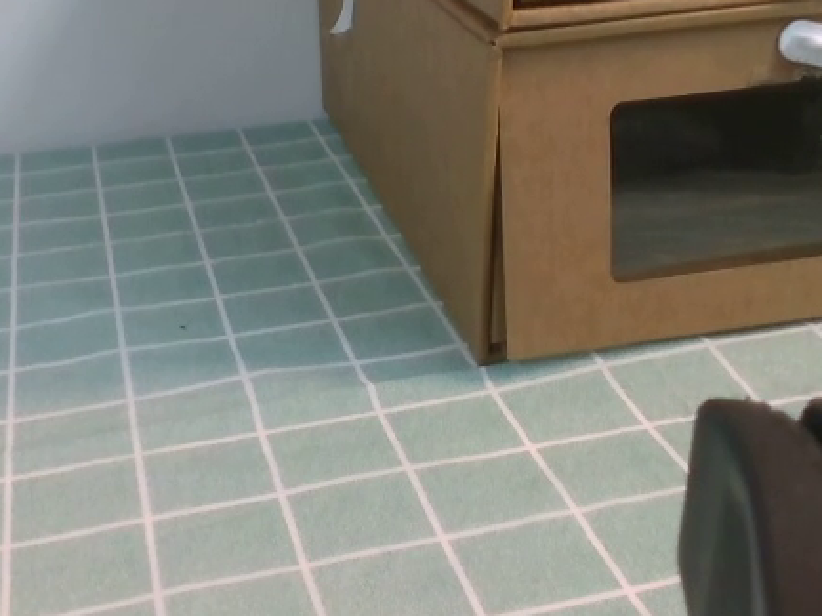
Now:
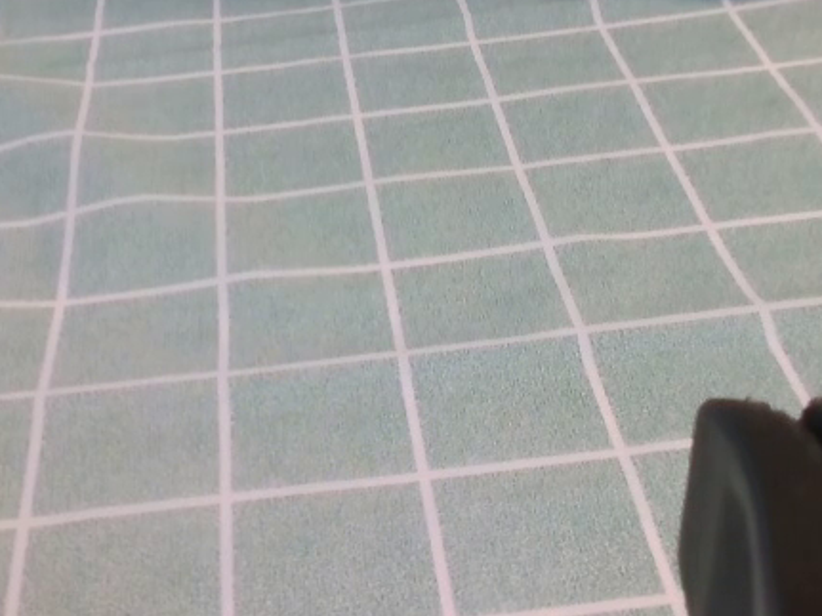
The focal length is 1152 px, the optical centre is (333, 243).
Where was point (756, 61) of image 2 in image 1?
[518, 443]
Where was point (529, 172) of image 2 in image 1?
[315, 571]
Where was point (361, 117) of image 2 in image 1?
[151, 520]
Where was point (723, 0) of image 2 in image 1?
[486, 382]
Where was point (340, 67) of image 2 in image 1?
[132, 466]
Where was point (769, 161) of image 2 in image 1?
[534, 546]
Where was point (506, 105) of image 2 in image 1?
[292, 499]
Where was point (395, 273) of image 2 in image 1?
out of view
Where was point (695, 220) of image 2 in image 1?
[471, 615]
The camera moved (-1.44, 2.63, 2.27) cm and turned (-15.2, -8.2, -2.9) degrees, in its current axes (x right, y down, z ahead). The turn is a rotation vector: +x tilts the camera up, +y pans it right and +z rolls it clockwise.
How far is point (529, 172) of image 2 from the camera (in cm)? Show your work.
In image 1: (315, 571)
Lens distortion: small
Corrected for the turn = (315, 571) rotated by (15.2, 8.2, 2.9) degrees = (471, 261)
Parallax in y = 261 - 172 = 89 px
Pixels from centre = 261 - 243 = 18 px
Depth = (focal length * move down - pixels from centre * move ahead) / parallax = (1152 * 2.63 - 18 * 2.27) / 89 = (3029.76 - 40.86) / 89 = 2988.9 / 89 = 33.6 cm
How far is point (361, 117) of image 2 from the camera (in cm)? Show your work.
In image 1: (151, 520)
Lens distortion: small
Corrected for the turn = (151, 520) rotated by (15.2, 8.2, 2.9) degrees = (315, 202)
Parallax in y = 202 - 117 = 85 px
Pixels from centre = 202 - 243 = -41 px
Depth = (focal length * move down - pixels from centre * move ahead) / parallax = (1152 * 2.63 - (-41) * 2.27) / 85 = (3029.76 - (-93.07)) / 85 = 3122.83 / 85 = 36.7 cm
